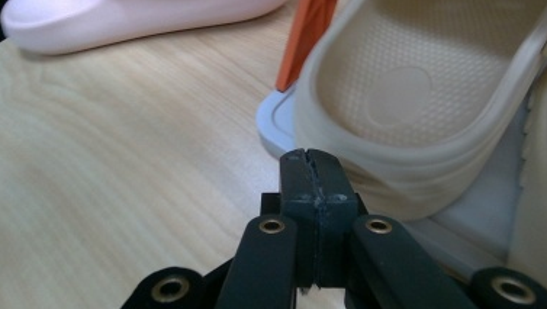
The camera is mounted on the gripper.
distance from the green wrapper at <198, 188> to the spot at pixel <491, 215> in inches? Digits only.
Not in frame
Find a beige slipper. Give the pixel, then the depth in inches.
<438, 95>, 5.2 inches
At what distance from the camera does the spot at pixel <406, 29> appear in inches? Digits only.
5.9
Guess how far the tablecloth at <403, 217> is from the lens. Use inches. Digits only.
Not visible
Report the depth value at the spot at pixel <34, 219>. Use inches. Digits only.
7.2
